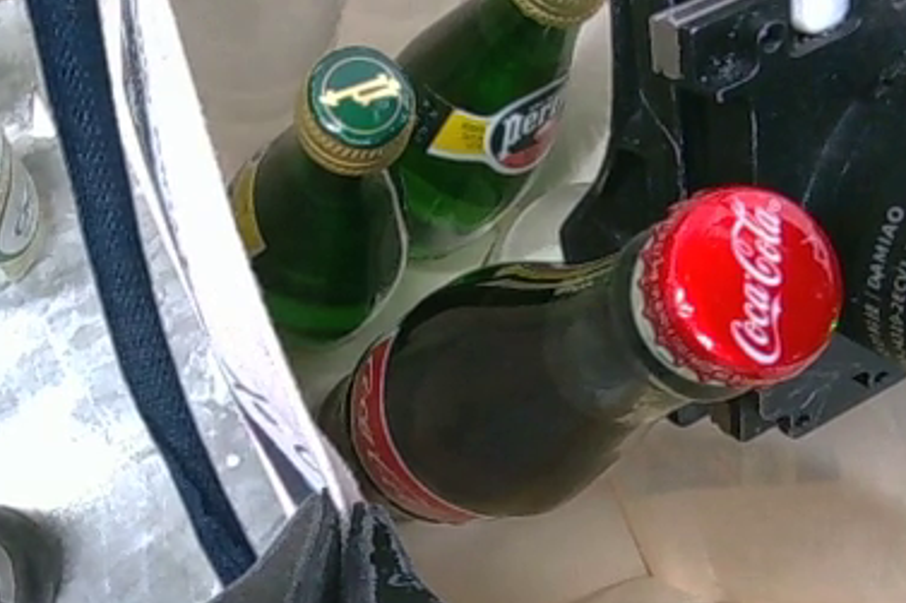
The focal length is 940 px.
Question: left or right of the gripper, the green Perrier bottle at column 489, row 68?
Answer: right

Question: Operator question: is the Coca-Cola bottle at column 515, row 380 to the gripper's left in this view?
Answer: no

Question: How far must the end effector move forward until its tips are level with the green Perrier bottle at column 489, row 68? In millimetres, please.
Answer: 172 mm

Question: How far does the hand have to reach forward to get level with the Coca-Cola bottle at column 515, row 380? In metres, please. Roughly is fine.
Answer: 0.03 m

